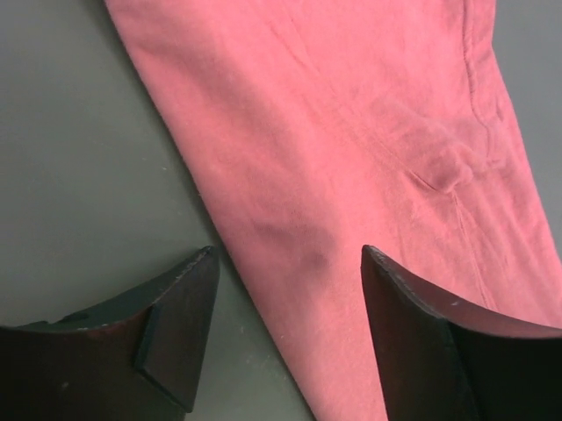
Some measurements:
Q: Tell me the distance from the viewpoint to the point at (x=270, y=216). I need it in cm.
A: Depth: 14.8 centimeters.
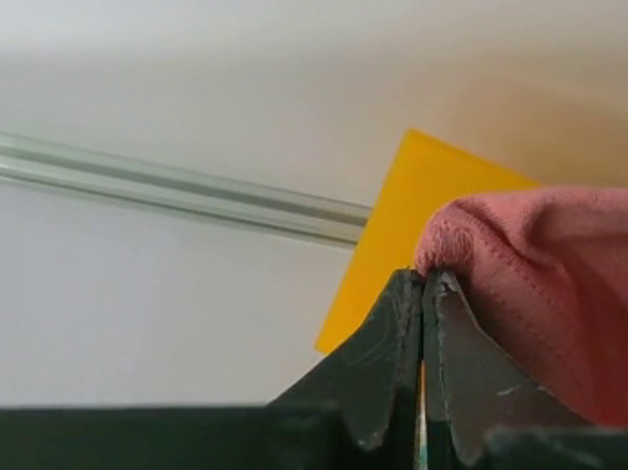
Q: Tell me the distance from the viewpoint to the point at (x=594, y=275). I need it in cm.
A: Depth: 17.1 centimeters.
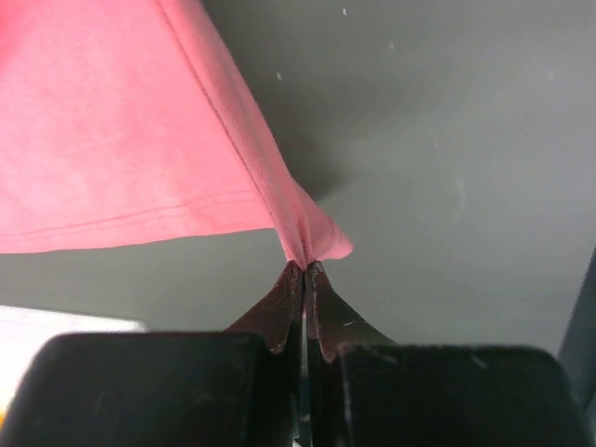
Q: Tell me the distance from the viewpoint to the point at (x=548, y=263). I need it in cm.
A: Depth: 19.1 centimeters.
